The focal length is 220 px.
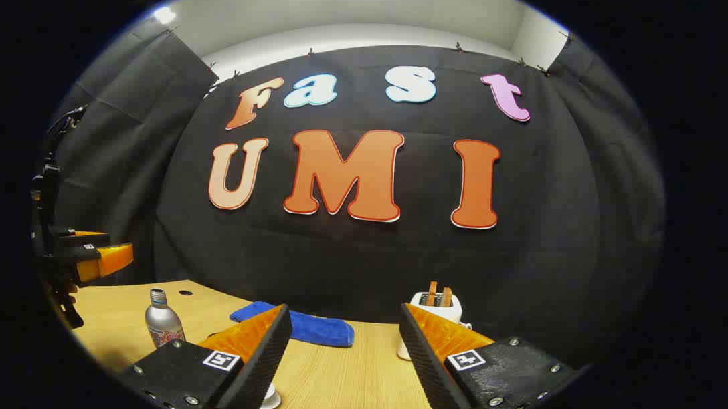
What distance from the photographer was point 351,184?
1.986ft

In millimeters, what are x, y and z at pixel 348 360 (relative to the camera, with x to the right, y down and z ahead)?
(-23, 382, 343)

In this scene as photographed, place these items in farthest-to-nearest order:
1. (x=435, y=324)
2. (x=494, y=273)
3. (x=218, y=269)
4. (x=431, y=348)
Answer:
(x=218, y=269) → (x=494, y=273) → (x=435, y=324) → (x=431, y=348)

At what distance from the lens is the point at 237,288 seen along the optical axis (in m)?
0.602

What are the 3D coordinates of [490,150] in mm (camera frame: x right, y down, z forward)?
(374, -181, 528)

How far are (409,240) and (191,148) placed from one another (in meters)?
1.082

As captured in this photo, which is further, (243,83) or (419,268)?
(243,83)

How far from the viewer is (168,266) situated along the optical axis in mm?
629

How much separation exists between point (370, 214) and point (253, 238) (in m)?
0.395

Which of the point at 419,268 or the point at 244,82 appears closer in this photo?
the point at 419,268

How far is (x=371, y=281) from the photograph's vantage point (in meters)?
0.571

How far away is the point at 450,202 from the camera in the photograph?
543 millimetres

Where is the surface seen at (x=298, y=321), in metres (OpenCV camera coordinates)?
(-0.175, 0.369, 0.490)

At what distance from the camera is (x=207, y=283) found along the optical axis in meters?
0.610

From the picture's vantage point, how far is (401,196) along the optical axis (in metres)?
0.574

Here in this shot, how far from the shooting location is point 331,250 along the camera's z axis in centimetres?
59.3

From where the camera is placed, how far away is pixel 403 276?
0.559 m

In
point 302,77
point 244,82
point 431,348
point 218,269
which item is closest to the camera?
point 431,348

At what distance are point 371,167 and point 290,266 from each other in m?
0.420

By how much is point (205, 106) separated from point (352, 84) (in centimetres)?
87.4

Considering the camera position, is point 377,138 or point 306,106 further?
point 306,106

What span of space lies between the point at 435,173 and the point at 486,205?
0.174m

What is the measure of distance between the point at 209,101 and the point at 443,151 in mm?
1250
